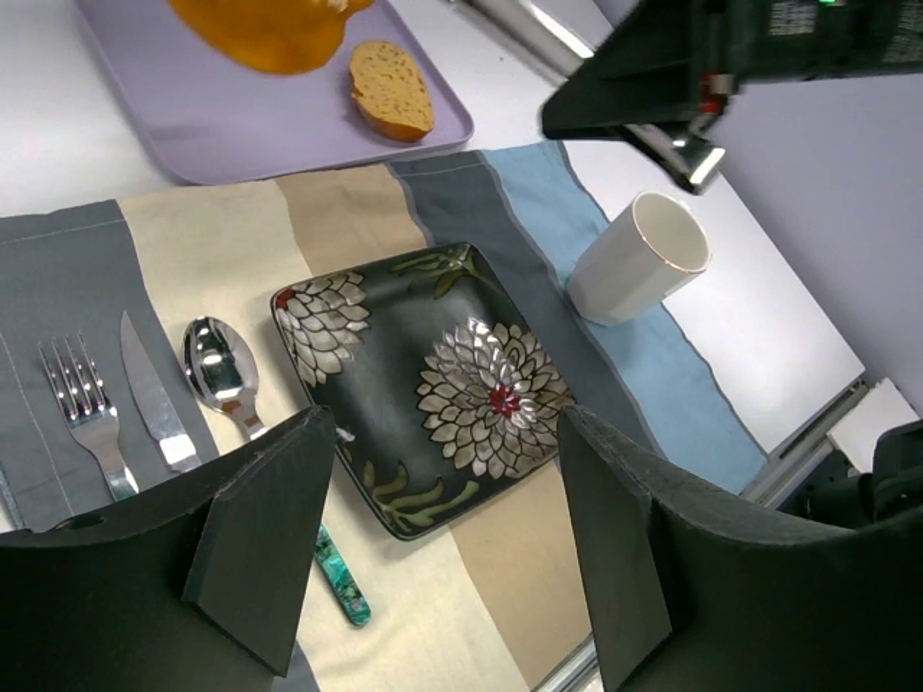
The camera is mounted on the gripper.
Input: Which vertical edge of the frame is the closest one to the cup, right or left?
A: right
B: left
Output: A
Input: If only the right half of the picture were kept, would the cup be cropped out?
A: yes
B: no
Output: B
